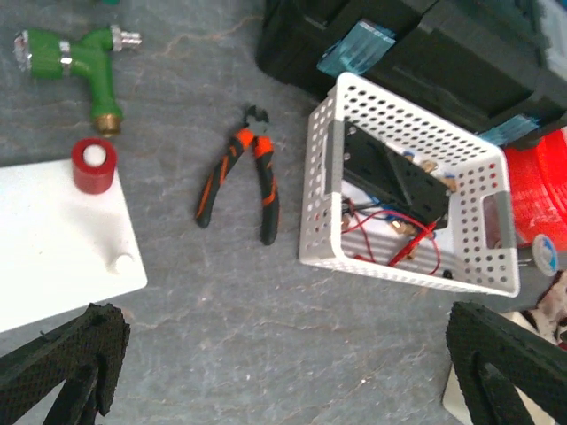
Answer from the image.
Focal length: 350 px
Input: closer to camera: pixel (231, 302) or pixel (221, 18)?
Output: pixel (231, 302)
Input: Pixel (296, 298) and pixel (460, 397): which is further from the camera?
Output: pixel (296, 298)
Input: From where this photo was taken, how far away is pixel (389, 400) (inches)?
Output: ~15.7 inches
